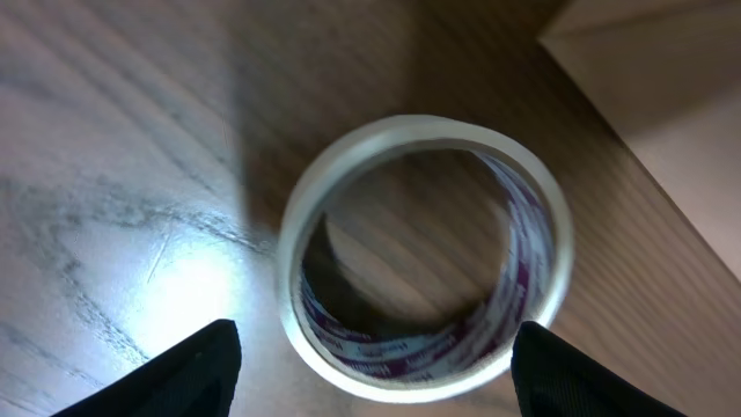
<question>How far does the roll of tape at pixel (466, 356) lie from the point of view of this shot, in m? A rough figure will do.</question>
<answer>About 0.13 meters.</answer>
